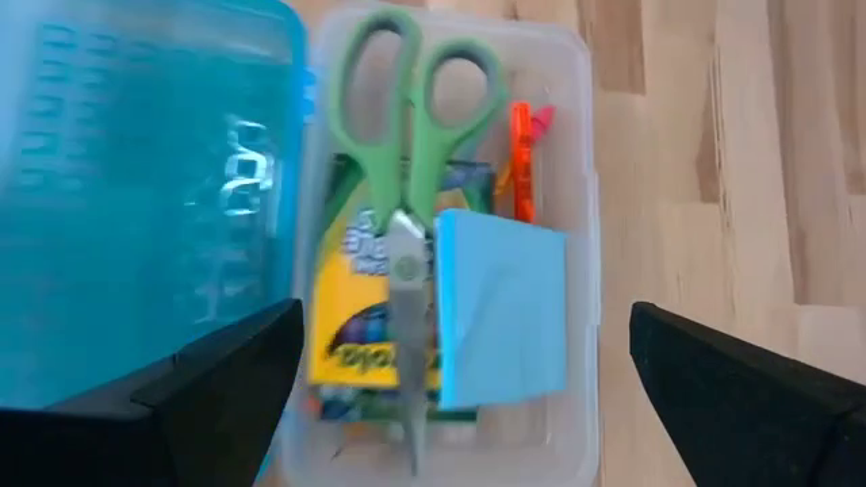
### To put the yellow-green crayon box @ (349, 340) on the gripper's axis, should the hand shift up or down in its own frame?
Down

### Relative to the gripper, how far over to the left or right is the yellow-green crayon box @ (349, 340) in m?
Left: 0.045m

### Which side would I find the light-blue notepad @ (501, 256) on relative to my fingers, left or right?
Right

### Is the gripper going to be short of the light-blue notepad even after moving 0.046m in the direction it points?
Yes

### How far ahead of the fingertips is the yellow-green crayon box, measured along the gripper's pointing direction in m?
Around 0.055m

